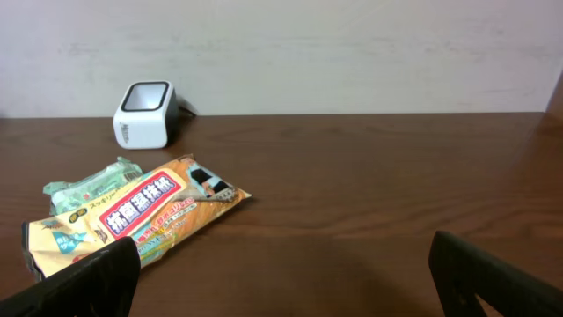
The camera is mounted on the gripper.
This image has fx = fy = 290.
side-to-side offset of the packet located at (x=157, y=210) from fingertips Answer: Left 5.1 in.
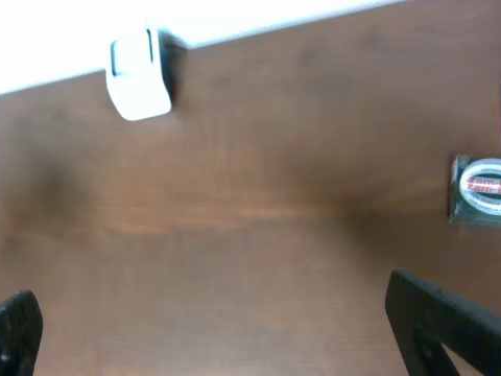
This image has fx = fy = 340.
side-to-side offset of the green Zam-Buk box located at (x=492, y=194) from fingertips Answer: Right 11.0 in.
